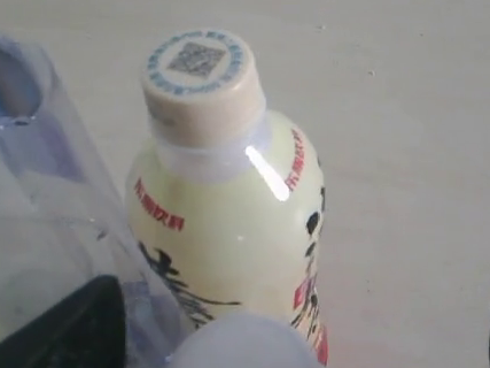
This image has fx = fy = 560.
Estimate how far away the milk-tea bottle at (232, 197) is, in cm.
16.9
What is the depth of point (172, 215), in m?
0.160
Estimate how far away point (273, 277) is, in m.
0.176
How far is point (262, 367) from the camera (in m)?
0.107
